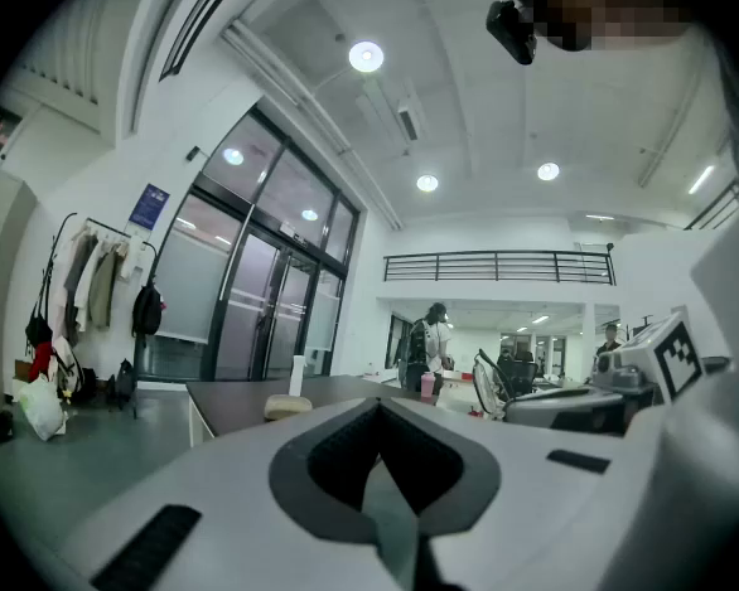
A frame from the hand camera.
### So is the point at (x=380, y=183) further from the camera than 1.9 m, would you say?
yep

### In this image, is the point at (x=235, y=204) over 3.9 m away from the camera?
nope

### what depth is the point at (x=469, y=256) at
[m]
approx. 4.26 m

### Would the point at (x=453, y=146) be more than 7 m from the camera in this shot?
nope

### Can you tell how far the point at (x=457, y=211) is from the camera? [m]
approx. 4.76 m

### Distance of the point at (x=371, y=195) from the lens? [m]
approx. 4.60 m

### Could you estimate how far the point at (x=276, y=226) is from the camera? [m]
approx. 2.88 m

